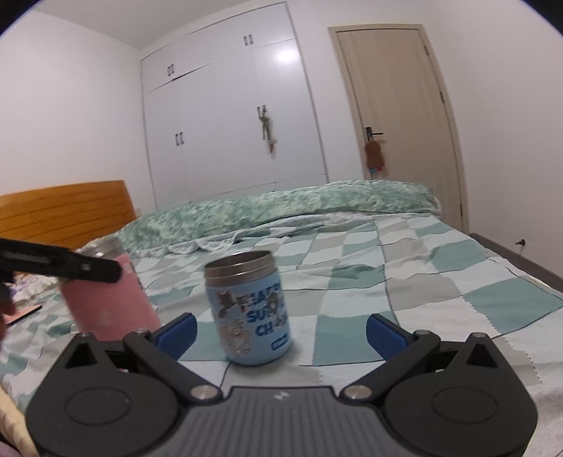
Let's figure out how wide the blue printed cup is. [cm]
~7.6 cm
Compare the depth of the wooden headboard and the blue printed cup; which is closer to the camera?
the blue printed cup
